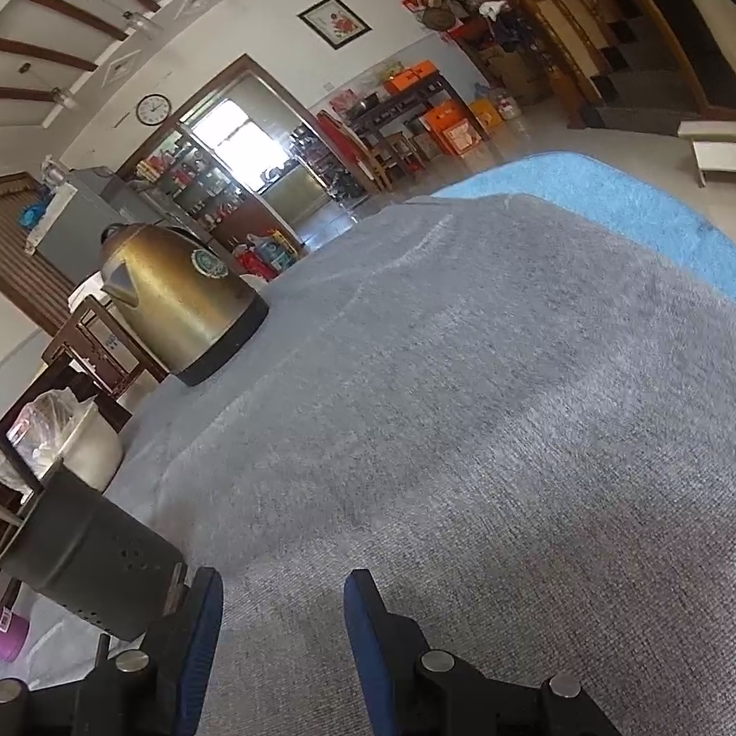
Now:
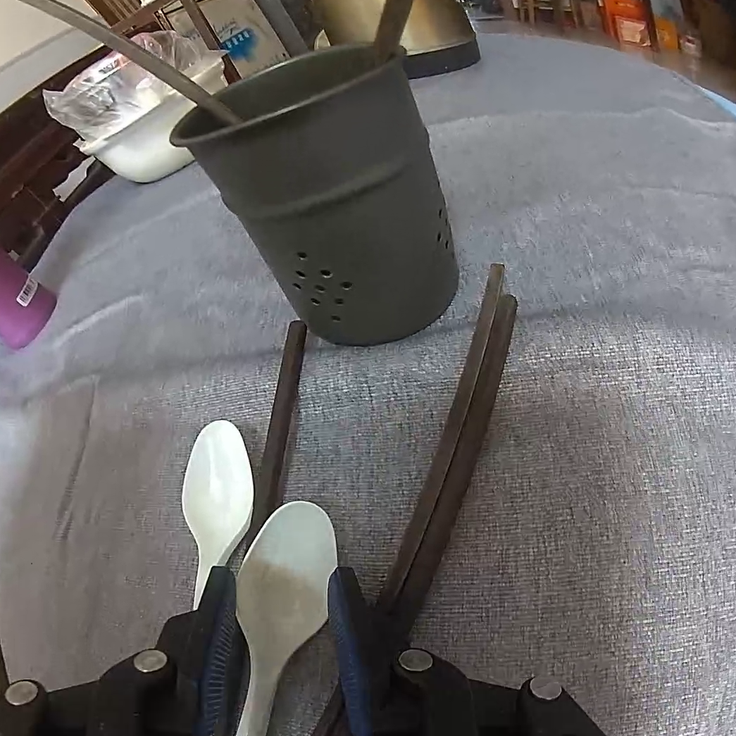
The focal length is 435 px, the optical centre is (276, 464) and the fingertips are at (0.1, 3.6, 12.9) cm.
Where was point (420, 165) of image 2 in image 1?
[98, 529]
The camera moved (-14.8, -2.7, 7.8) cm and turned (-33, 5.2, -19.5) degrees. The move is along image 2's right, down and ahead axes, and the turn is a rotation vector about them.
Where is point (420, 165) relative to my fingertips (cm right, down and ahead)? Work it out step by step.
Match in image 1: (98, 529)
Lens distortion: too large to triangulate
Depth ≈ 11.0 cm
Right of the camera ≈ 4.6 cm
Down from the camera ≈ -9.6 cm
Offset = (right, down, depth) - fingertips = (4.6, -9.6, 11.0) - (0.1, 3.6, 12.9) = (4.5, -13.2, -1.9) cm
Is that point where the fingertips would close? no
